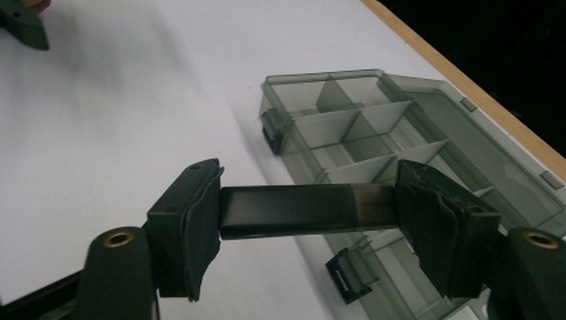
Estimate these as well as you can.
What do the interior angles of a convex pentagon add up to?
They add up to 540 degrees.
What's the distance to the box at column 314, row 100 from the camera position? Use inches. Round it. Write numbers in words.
eleven inches
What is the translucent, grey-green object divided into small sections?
A plastic compartment box.
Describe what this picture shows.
A gripper holds a dark bar-shaped object above a white surface, next to an open, translucent plastic box with compartments.
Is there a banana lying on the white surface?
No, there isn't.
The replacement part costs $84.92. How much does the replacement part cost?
$84.92
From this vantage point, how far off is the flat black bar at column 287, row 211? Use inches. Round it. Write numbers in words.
three inches
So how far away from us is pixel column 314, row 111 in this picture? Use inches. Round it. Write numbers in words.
eleven inches
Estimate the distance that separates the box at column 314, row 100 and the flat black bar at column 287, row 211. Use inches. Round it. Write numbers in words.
eight inches
